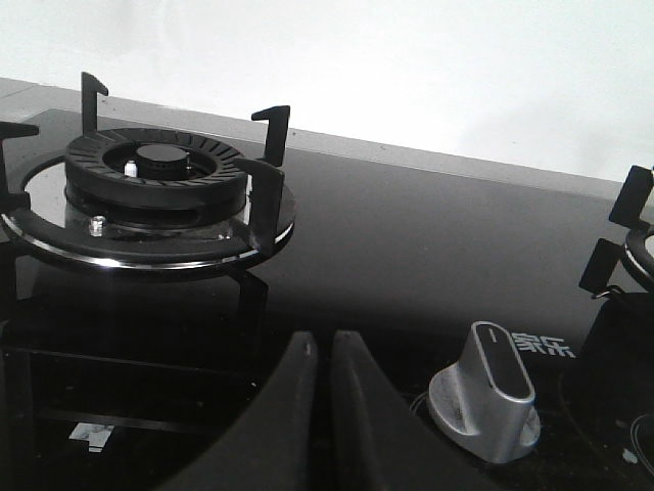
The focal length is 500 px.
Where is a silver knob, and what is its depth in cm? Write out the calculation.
Pixel: (491, 393)
Endpoints: (458, 445), (521, 360)
Apparent span = sqrt((521 - 458)**2 + (445 - 360)**2) = 106 px
Real span ~ 3.8 cm
Depth = focal length * real span / apparent span = 500 * 3.8 / 106 = 17.9 cm
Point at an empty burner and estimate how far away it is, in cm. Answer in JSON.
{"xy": [154, 179], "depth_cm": 30.6}
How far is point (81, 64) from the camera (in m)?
0.558
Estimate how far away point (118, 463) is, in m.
0.163
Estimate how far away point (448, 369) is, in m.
0.201
